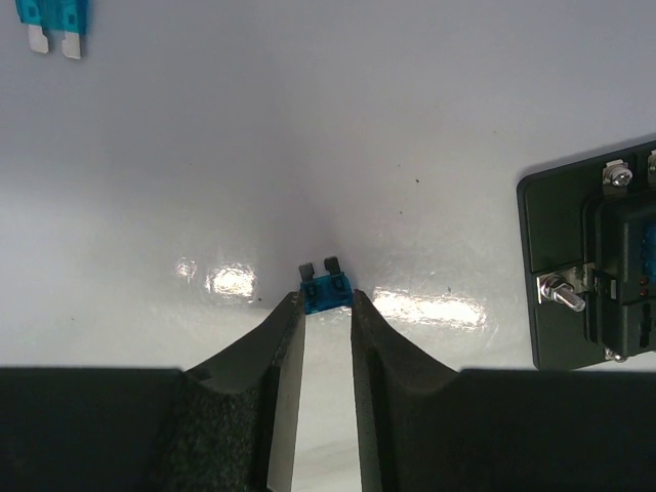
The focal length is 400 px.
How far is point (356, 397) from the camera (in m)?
0.163
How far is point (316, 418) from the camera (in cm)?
17.4
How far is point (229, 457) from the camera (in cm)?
6.1
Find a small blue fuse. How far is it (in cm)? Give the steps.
Pixel: (65, 15)
Endpoints: (28, 29), (86, 29)
Size in pixels = 86 - 28 = 58 px
Real size ~ 1.6 cm
Depth = focal length * real size / size in pixels = 400 * 1.6 / 58 = 11.0 cm
